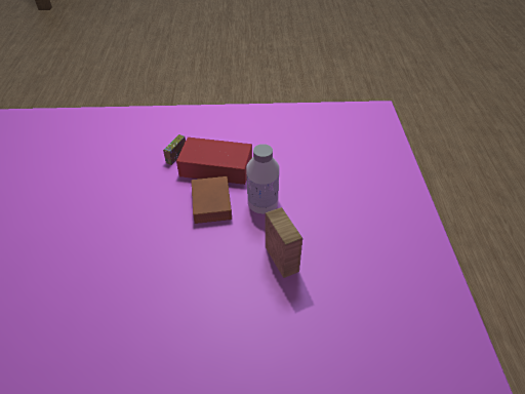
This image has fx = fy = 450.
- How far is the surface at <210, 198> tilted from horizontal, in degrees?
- 0 deg
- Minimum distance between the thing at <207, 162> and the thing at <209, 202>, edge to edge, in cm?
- 0.7 cm
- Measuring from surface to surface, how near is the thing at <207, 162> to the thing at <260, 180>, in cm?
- 2.7 cm
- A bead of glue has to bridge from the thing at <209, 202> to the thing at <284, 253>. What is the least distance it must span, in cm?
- 7.9 cm
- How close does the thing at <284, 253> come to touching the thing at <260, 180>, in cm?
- 6.4 cm
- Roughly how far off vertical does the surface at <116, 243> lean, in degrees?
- 90 deg
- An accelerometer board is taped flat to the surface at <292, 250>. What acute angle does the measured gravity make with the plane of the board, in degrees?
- 0 deg
